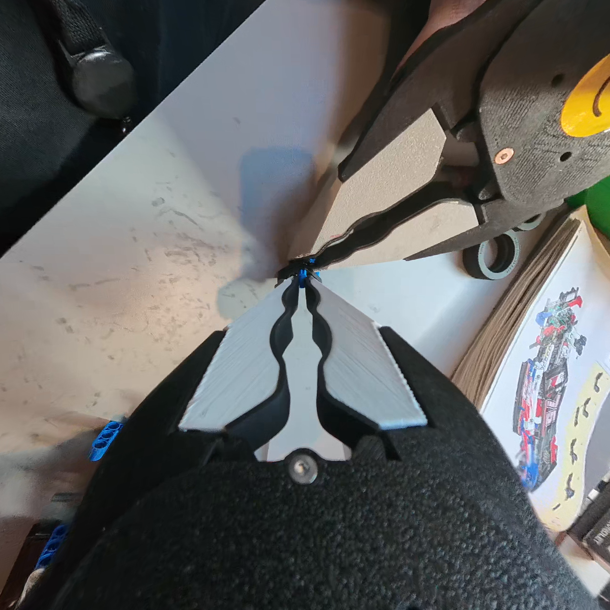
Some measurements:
So how far away from us is the spot at pixel (91,2) in this picture? (Unit: m)
Answer: Looks like 0.117 m.
What's the camera's distance to the spot at pixel (398,389)? (Unit: m)
Answer: I'd say 0.073 m.
At what distance from the camera does the spot at pixel (597,318) appear? (Unit: m)
Answer: It's 0.243 m away.
If I'm looking through this camera, how far away is the spot at pixel (348,280)? (Unit: m)
Answer: Somewhere near 0.187 m.
What distance is the spot at pixel (321,213) from the camera at? (Unit: m)
Answer: Close to 0.130 m.
From the camera, how far is the spot at pixel (406,428)? (Unit: m)
Answer: The spot at pixel (406,428) sits about 0.064 m away.
Distance of the spot at pixel (23,79) from the lens? (Unit: m)
Answer: The depth is 0.116 m.
